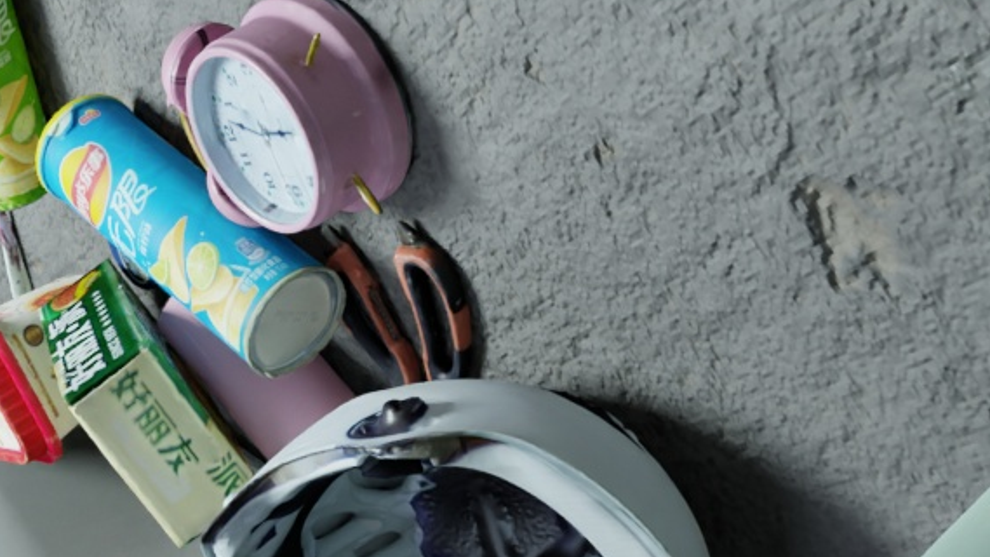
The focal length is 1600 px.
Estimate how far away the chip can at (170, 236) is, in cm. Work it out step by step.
Edge pixels: (48, 121), (324, 347)
Actual size parallel to the image plane ~ 20.5 cm
Size in pixels = sqrt((324 - 48)**2 + (347 - 121)**2) = 357 px
Depth = focal length * actual size / size in pixels = 1600 * 20.5 / 357 = 91.9 cm
